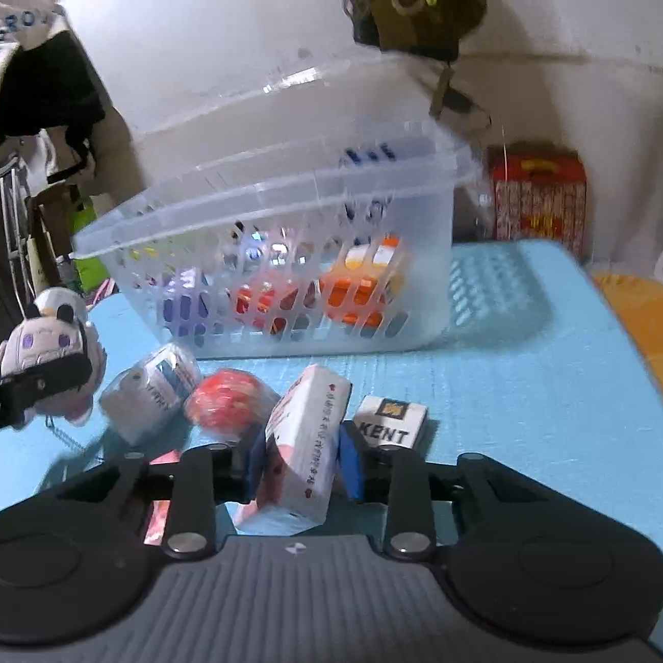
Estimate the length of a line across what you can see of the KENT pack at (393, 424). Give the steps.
Actual span ≈ 3.6 cm
Edge pixels: (353, 417), (421, 429)
Span in the image = √((421 - 353)² + (429 - 417)²) = 69 px
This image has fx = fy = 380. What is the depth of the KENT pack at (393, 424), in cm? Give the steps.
Distance = focal length × actual span / span in the image = 380 × 3.6 / 69 = 19.8 cm
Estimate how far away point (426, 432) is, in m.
0.196
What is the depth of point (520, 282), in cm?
28.1
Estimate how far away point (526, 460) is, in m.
0.161
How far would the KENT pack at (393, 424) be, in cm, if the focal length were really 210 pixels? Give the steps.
Distance = focal length × actual span / span in the image = 210 × 3.6 / 69 = 11.0 cm
